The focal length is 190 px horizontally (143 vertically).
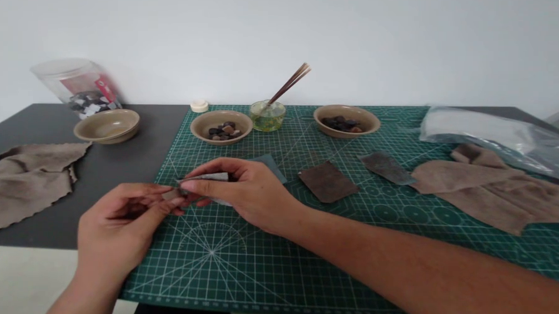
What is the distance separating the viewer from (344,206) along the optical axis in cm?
30.4

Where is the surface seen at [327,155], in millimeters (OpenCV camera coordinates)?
(78, -5, 372)

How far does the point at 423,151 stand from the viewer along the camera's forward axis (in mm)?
414

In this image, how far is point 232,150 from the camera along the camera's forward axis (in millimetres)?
349

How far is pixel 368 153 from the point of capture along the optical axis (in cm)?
38.8

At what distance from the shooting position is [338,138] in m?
0.405

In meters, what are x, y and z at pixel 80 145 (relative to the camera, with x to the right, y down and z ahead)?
(-0.382, -0.024, 0.301)

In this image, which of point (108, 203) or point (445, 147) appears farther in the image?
point (445, 147)

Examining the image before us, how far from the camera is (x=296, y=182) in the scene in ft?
1.052

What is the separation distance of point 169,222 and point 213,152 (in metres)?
0.159

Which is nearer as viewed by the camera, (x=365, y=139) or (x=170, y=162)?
(x=170, y=162)

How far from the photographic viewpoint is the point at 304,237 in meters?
0.209

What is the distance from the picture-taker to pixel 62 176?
250 millimetres

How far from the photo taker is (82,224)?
0.515 ft

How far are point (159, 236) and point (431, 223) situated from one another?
339mm

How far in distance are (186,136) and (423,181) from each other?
392mm

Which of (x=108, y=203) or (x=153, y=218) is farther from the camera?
(x=153, y=218)

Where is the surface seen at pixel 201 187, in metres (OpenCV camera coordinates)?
(-0.081, 0.042, 0.195)

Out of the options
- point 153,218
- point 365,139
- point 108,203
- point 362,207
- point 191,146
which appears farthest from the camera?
point 365,139

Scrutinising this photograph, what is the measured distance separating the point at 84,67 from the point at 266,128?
1.276ft

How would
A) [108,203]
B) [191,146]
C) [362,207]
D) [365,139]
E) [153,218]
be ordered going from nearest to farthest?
[108,203], [153,218], [362,207], [191,146], [365,139]

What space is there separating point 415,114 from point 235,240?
507 mm

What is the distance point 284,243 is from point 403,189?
20.2 cm
